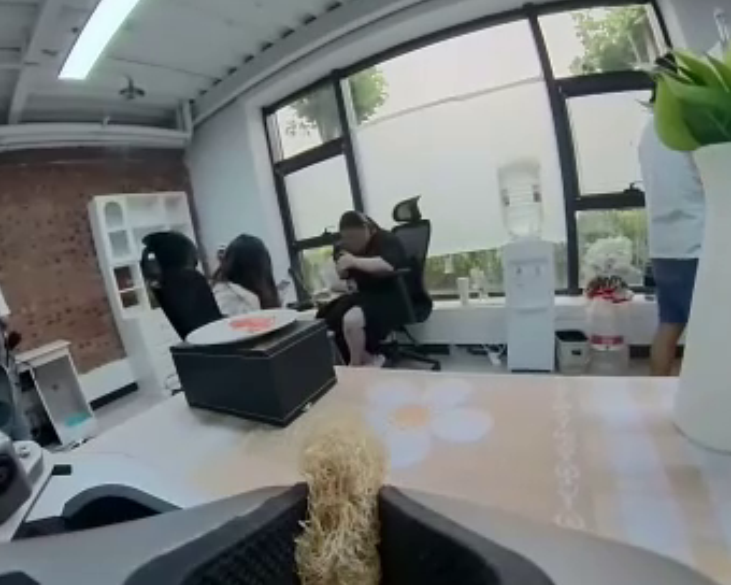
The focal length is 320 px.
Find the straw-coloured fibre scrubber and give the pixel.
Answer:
(340,525)

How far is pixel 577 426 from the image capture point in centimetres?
25.7

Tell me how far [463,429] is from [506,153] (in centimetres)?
254.3

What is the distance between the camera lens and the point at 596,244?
2104mm

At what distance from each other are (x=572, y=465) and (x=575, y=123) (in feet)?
8.642

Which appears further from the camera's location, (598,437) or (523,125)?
(523,125)

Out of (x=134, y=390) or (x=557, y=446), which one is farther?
(x=134, y=390)

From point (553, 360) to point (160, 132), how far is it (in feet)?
13.170

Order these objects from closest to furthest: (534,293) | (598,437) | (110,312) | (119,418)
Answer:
(598,437) < (534,293) < (119,418) < (110,312)

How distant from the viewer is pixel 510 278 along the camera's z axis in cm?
191.1

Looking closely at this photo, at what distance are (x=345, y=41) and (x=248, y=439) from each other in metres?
2.981

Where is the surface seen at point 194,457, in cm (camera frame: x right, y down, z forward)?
(-19.3, 18.3, 31.0)

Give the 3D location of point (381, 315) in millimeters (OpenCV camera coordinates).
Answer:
(105, 147, 2108)

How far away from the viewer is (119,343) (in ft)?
8.696

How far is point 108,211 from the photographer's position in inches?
97.18

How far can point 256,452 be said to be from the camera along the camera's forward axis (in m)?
0.308

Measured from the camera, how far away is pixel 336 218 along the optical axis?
10.206ft

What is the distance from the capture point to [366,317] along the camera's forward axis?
2.098m
